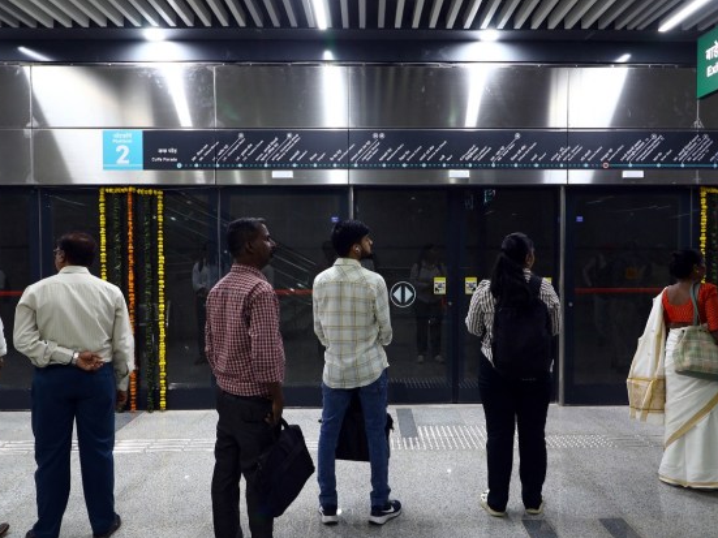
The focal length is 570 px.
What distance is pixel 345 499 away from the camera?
3545 millimetres

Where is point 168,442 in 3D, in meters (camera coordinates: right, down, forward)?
(-1.57, 1.45, 4.80)

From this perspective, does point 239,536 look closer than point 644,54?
Yes

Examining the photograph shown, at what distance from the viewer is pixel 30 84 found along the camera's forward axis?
5.86m

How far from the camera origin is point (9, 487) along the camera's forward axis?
12.8ft

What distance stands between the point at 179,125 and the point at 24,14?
169 centimetres

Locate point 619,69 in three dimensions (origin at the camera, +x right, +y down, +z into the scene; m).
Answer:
(2.66, -2.03, 5.63)

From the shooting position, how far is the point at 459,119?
568 centimetres

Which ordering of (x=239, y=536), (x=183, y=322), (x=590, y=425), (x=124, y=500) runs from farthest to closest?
(x=183, y=322) > (x=590, y=425) > (x=124, y=500) > (x=239, y=536)

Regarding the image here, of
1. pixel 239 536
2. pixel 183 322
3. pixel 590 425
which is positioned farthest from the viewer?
pixel 183 322

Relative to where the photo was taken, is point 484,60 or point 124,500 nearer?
point 124,500

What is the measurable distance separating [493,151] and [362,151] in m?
1.31

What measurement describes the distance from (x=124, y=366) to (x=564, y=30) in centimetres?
500

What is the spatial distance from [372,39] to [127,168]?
2756 millimetres

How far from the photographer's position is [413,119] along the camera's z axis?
568cm

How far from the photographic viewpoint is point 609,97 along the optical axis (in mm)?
5635

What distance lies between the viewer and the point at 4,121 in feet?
19.3

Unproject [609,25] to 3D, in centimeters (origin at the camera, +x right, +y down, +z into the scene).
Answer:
(249, -242, 550)

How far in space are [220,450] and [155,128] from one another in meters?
4.04

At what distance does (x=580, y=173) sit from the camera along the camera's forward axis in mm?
5615

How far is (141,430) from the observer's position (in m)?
5.18

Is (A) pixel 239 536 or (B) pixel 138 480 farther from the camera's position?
(B) pixel 138 480

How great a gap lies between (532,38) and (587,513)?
14.7ft
